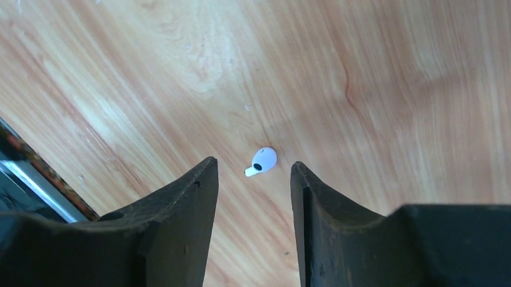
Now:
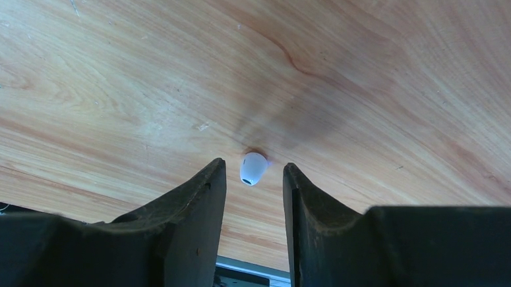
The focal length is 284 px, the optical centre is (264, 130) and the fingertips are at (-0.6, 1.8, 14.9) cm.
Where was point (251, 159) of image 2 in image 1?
[265, 152]
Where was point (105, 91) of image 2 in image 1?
[204, 42]
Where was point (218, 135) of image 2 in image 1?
[254, 121]
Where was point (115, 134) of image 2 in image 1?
[174, 79]
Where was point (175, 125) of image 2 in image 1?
[230, 95]
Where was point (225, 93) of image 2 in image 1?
[288, 88]
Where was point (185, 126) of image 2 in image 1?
[237, 99]
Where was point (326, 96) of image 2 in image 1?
[351, 126]
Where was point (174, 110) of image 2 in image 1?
[241, 83]
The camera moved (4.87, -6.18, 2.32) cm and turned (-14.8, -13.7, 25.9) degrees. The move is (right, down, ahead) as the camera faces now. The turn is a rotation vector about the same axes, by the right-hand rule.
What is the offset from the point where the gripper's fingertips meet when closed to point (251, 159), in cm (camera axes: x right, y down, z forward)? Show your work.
In image 1: (265, 152)
Lens distortion: small
Corrected for the turn = (265, 152) rotated by (14.8, 13.7, -25.9) degrees = (326, 61)
Disparity in y = 61 - 159 = -98 px
Pixels from centre = 61 - 130 = -69 px
Depth = (focal length * move down - pixels from centre * move ahead) / disparity = (284 * (-6.18) - (-69) * 2.32) / (-98) = (-1755.12 - (-160.08)) / (-98) = -1595.04 / (-98) = 16.3 cm
Right of the camera = (x - centre x) * depth / focal length = (251 - 264) * 16.3 / 284 = -0.7 cm
Down from the camera = (y - centre y) * depth / focal length = (159 - 130) * 16.3 / 284 = 1.7 cm
From the fingertips = (right, down, depth) - fingertips = (-0.7, 1.7, 16.3) - (-0.6, 1.8, 14.9) = (-0.1, -0.1, 1.4) cm
If I closed now, would that point be between the fingertips? maybe
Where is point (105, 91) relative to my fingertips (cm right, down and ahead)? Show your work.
In image 1: (204, 42)
Lens distortion: small
Corrected for the turn = (204, 42) rotated by (14.8, 13.7, -25.9) degrees = (217, -16)
Disparity in x = 217 - 105 = 112 px
Pixels from centre = 217 - 264 = -47 px
Depth = (focal length * move right - pixels from centre * move ahead) / disparity = (284 * 4.87 - (-47) * 2.32) / 112 = (1383.08 - (-109.04)) / 112 = 1492.12 / 112 = 13.3 cm
Right of the camera = (x - centre x) * depth / focal length = (105 - 264) * 13.3 / 284 = -7.4 cm
Down from the camera = (y - centre y) * depth / focal length = (91 - 130) * 13.3 / 284 = -1.8 cm
From the fingertips = (right, down, depth) - fingertips = (-7.4, -1.8, 13.3) - (-0.6, 1.8, 14.9) = (-6.8, -3.6, -1.6) cm
If I closed now, would that point be between the fingertips? no
